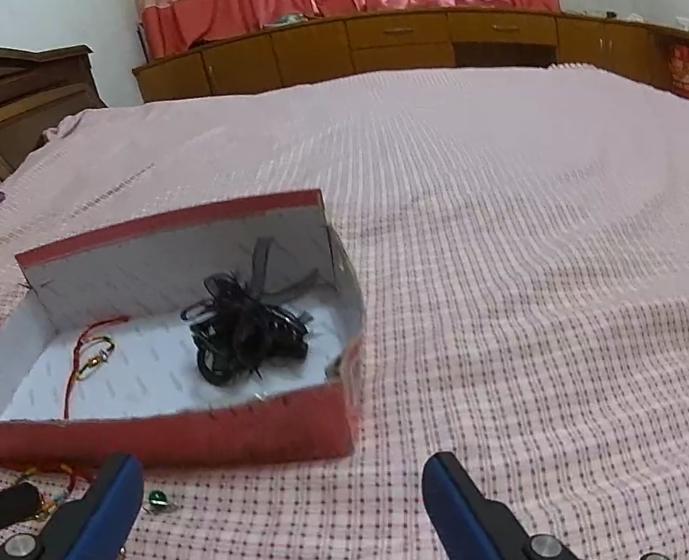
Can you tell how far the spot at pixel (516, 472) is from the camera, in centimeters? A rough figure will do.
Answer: 18 centimeters, roughly.
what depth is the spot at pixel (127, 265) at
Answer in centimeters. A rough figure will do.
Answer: Approximately 31 centimeters.
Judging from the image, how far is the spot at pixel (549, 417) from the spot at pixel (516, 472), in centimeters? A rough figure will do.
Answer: The distance is about 4 centimeters.
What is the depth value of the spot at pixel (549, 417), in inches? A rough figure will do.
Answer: Roughly 8 inches from the viewpoint.
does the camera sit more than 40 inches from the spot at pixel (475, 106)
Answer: No.
